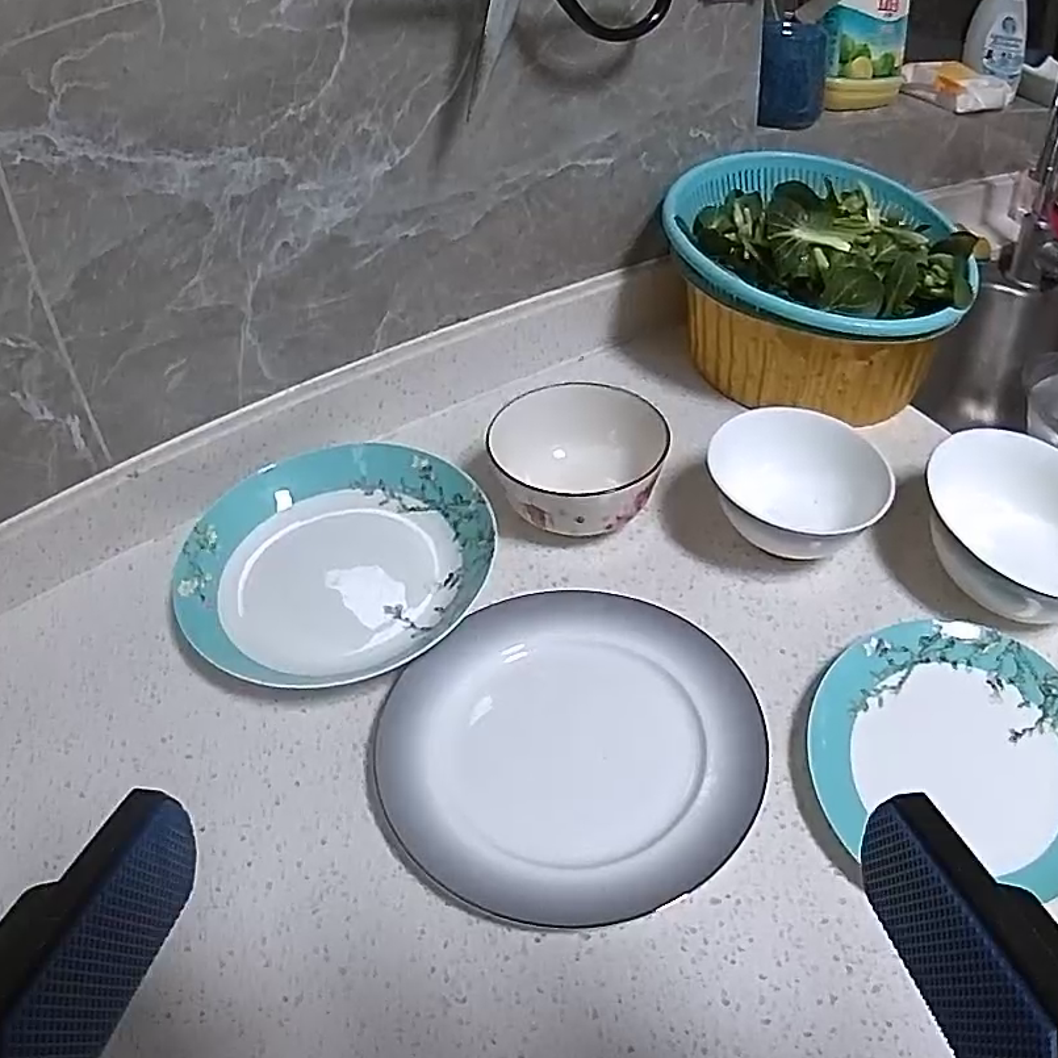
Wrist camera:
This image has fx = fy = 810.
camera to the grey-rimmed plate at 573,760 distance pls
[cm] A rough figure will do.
44 cm
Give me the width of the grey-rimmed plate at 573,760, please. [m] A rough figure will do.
0.22 m
